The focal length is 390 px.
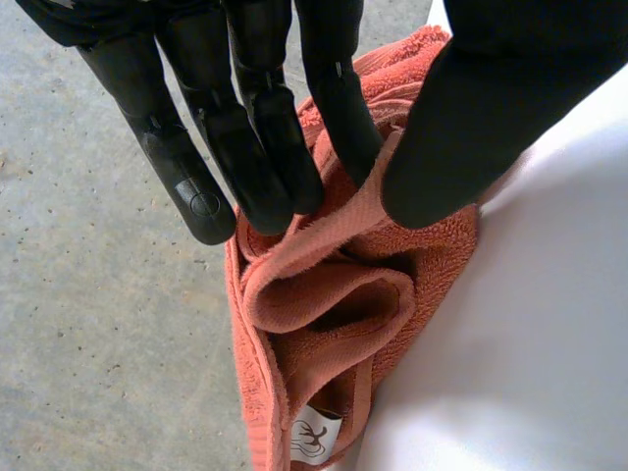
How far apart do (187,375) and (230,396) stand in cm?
4.7

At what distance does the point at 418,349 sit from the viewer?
0.191m

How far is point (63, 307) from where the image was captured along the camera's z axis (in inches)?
14.96

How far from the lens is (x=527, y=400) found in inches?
4.69

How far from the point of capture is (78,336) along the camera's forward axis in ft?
1.232

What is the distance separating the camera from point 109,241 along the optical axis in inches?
16.00

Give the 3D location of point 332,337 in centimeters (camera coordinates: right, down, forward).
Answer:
(0.8, 4.7, 18.3)

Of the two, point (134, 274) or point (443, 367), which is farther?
point (134, 274)

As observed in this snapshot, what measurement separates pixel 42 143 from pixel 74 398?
0.275 meters

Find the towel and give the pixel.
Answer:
[334,305]

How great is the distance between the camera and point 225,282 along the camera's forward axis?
41.7 cm

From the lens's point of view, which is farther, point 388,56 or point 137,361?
point 137,361

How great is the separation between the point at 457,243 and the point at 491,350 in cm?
4.7

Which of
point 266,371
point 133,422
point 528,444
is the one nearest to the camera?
point 528,444

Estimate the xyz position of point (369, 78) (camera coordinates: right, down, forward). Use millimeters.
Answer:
(28, -84, 201)

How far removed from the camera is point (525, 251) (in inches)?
5.60

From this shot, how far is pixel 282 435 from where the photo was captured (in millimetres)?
171

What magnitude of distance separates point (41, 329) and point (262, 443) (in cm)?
29.1
